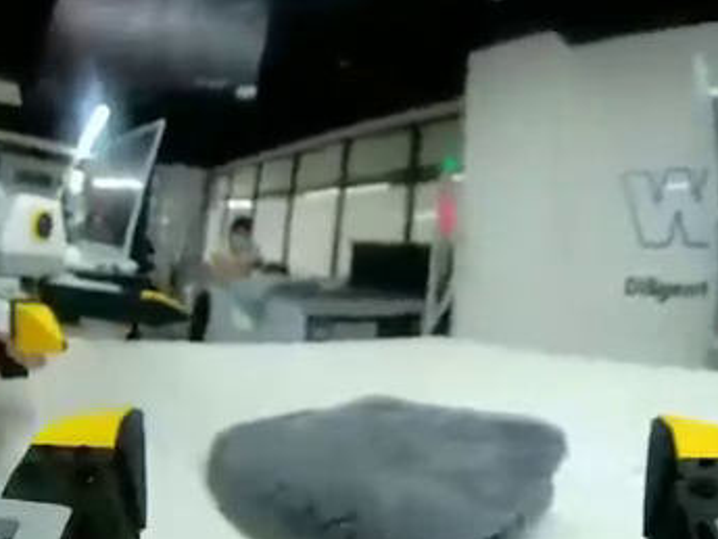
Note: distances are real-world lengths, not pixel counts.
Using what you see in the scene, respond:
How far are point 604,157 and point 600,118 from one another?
0.272 m

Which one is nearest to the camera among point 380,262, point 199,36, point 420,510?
point 420,510

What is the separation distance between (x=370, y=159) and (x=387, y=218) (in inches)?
28.45

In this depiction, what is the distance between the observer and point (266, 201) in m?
5.822

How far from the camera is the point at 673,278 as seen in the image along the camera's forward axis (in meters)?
2.091

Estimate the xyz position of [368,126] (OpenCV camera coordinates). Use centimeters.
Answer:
(9.6, -154.6, 464.7)

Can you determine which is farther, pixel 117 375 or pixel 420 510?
pixel 117 375

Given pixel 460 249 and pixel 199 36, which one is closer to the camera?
pixel 199 36

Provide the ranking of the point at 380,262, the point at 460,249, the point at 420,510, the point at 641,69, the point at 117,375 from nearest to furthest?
the point at 420,510, the point at 117,375, the point at 641,69, the point at 460,249, the point at 380,262

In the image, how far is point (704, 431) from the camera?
8.2 centimetres

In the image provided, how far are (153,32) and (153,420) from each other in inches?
26.72

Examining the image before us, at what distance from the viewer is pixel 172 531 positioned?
21.9cm

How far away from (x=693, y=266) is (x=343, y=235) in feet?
11.630

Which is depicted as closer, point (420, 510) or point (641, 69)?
point (420, 510)

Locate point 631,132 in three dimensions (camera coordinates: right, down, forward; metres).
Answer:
(1.686, -0.810, 2.282)

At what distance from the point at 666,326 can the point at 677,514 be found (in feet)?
8.769

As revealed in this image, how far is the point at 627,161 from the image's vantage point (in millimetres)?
2303

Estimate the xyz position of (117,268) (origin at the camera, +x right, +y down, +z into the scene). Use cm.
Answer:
(-38.4, 0.8, 63.6)

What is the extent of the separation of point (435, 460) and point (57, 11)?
1.124 meters

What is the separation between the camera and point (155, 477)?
28.4cm

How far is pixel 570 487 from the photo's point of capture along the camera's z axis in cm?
30.3

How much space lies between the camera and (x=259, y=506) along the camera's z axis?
0.236 meters

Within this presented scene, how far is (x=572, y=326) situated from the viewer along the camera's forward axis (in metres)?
2.517
